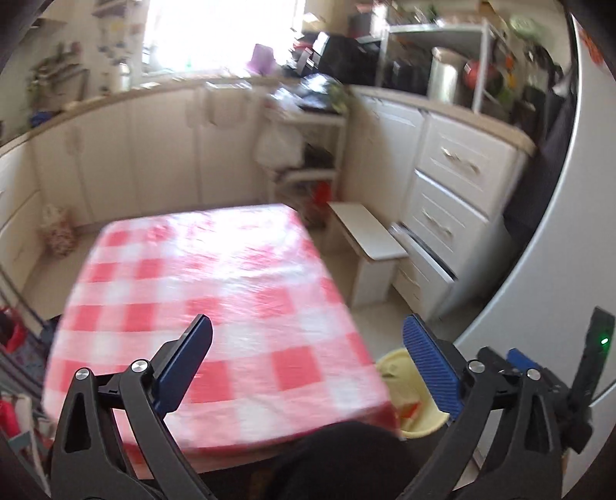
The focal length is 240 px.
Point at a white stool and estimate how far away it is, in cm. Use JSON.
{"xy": [369, 239], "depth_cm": 82.8}
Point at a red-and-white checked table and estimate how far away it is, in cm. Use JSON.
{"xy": [216, 284], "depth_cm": 36.5}
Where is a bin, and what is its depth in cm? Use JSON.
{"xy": [396, 369], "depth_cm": 52.6}
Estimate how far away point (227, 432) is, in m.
0.186
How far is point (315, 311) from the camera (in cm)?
34.5
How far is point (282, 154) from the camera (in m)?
0.963
